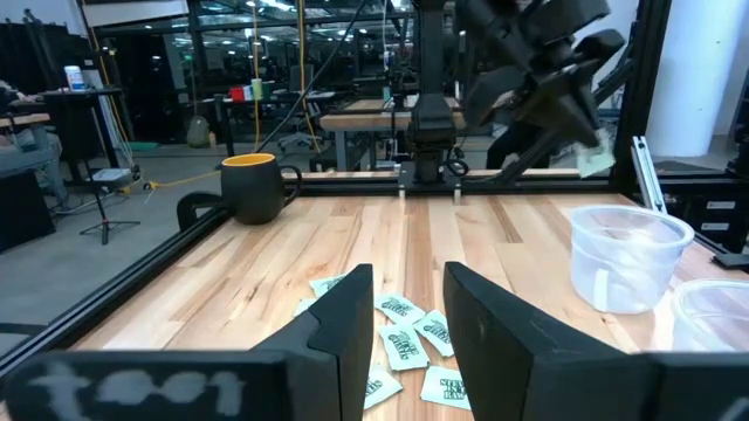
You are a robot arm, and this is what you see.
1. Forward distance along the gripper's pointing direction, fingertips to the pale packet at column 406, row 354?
Roughly 7.0 inches ahead of the tips.
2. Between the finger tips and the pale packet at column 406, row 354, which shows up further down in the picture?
In the picture, the pale packet at column 406, row 354 appears further down.
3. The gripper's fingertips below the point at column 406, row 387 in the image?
No.
